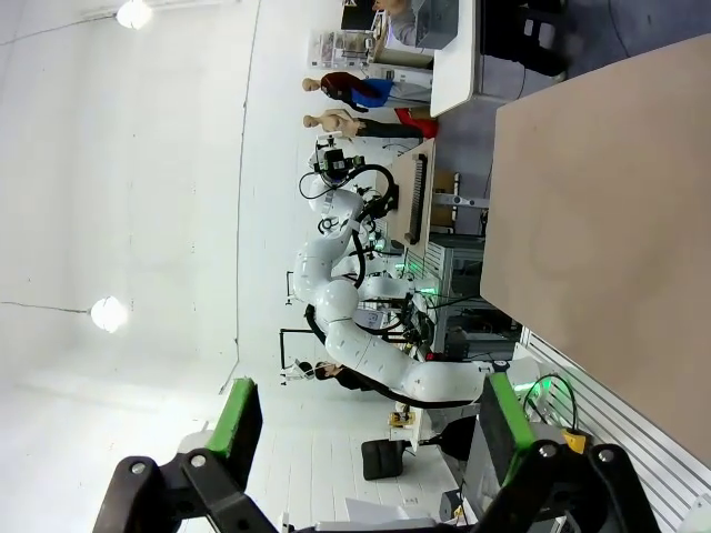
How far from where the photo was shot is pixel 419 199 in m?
2.112

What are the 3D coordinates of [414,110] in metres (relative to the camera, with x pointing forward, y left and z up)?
(4.501, -0.682, 1.939)

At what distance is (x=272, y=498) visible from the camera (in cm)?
293.3

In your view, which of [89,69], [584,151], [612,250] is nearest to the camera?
[612,250]

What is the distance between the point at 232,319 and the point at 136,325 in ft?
4.562

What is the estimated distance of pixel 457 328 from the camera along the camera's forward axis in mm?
2370

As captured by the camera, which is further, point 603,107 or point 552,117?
point 552,117

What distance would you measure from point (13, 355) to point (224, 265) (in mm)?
3599

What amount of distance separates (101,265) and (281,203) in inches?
102.10

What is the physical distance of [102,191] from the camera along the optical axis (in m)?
4.415

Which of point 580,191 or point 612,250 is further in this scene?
point 580,191

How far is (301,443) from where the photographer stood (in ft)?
12.048

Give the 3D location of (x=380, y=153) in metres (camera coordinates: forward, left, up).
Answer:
(5.048, -0.295, 1.544)

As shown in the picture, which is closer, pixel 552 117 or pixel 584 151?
pixel 584 151

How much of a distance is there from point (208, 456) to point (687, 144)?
68.0 centimetres

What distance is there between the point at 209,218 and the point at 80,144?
2134 mm

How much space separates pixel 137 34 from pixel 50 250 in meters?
3.130

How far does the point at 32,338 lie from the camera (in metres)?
4.464

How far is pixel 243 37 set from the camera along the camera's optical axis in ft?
14.111

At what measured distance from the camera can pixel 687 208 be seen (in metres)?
0.447

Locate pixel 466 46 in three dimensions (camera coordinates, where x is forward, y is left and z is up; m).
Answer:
(1.416, -0.440, 0.924)

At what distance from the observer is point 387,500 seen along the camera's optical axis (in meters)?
3.033

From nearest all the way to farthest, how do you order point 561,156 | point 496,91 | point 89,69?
point 561,156 → point 496,91 → point 89,69
